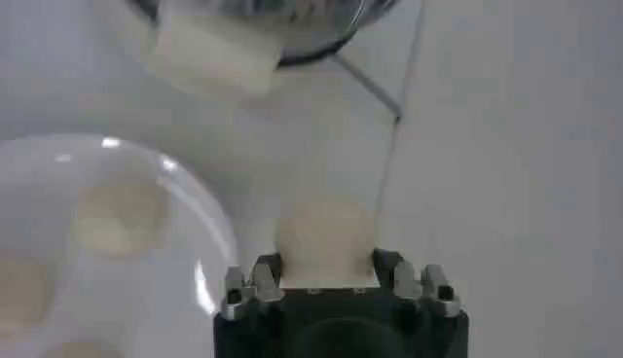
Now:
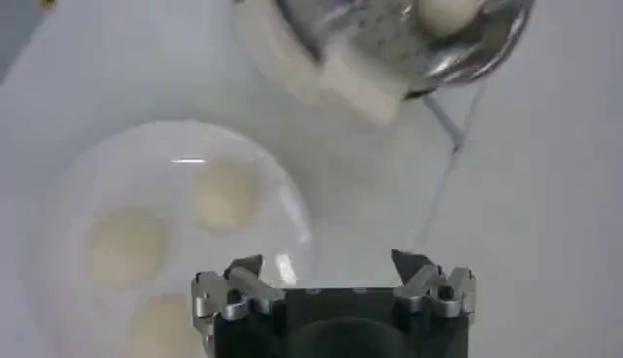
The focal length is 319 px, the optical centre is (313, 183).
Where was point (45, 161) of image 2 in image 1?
out of view
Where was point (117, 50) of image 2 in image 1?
out of view
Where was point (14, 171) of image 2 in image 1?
out of view
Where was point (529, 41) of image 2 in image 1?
out of view
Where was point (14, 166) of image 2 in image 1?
out of view
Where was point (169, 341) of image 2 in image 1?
out of view
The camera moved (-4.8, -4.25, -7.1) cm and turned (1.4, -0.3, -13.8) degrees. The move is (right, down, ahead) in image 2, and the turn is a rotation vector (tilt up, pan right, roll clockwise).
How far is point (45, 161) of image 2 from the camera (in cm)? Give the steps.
Same point in image 1: out of view, so can't triangulate
Estimated depth ≈ 32.7 cm
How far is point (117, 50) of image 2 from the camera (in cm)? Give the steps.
Same point in image 1: out of view, so can't triangulate
Estimated depth ≈ 35.4 cm
